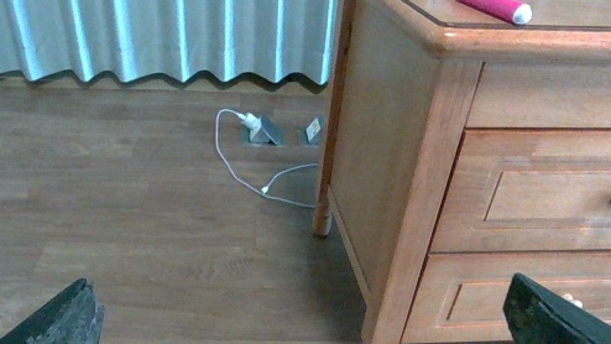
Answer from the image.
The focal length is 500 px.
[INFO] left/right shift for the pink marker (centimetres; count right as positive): 20.4
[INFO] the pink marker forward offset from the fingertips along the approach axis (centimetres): 34.2
